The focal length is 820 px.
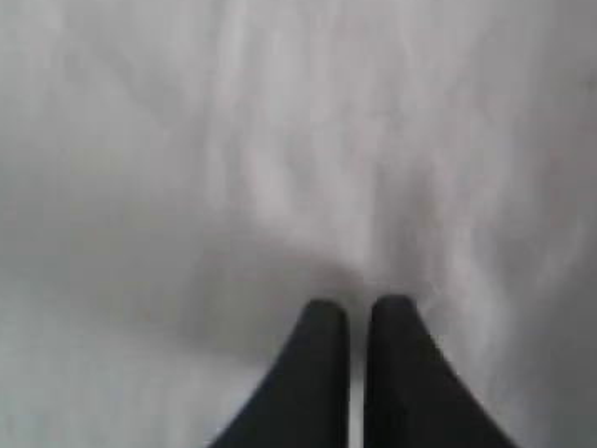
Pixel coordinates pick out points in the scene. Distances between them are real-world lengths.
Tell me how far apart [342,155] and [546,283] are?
3.5 centimetres

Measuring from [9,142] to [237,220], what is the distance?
0.043 m

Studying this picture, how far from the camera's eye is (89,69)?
0.437 ft

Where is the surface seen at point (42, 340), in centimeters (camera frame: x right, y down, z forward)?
(-4.6, 2.1, 15.8)

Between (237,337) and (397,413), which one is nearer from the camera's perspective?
(397,413)

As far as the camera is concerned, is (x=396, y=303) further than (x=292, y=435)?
Yes

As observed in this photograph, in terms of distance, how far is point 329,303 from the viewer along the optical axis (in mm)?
116

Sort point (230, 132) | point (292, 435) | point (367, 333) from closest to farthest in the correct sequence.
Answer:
point (292, 435) → point (367, 333) → point (230, 132)

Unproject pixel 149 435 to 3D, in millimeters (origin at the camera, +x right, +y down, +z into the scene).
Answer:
(-27, 38, 157)

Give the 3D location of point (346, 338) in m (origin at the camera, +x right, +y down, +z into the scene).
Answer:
(0.006, 0.015, 0.107)

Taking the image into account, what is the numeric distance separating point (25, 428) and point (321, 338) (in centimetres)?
8.8

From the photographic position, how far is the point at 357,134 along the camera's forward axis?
0.120 m

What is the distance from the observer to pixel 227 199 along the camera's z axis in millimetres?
133

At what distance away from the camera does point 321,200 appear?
0.127 metres

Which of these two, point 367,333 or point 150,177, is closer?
point 367,333

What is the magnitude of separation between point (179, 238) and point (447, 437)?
0.069 meters

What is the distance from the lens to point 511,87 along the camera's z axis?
109 millimetres

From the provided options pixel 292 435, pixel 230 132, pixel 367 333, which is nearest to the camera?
pixel 292 435

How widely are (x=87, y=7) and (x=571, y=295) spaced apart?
85 millimetres

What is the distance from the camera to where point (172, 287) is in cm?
14.3

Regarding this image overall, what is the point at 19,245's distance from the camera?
0.152 meters

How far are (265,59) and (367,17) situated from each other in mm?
17

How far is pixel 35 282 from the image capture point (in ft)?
0.504
